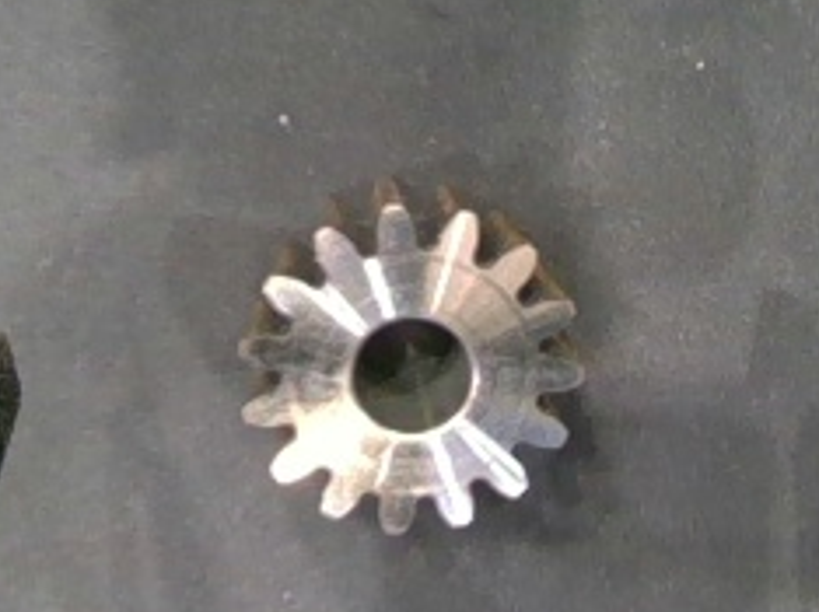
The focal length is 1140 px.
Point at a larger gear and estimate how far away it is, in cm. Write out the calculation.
Pixel: (418, 372)
Edges: (325, 469), (515, 245)
Size in pixels = √((515 - 325)² + (469 - 245)²) = 294 px
Real size ≈ 3.7 cm
Depth = focal length · real size / size in pixels = 1140 · 3.7 / 294 = 14.3 cm
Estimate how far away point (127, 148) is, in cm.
15.7
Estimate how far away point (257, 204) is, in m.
0.160
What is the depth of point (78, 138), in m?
0.157
